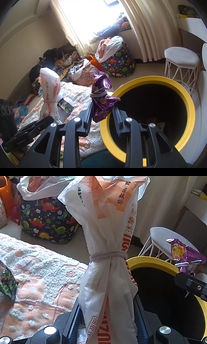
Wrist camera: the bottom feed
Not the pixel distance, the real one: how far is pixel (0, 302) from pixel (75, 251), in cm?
around 104.2 cm
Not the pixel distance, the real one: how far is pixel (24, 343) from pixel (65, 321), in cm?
around 2.9 cm
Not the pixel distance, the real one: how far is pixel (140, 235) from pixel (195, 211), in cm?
around 55.5 cm
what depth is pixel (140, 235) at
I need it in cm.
around 140.1 cm
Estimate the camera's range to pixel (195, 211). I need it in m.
around 0.991 m
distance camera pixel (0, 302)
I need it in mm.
around 199 mm
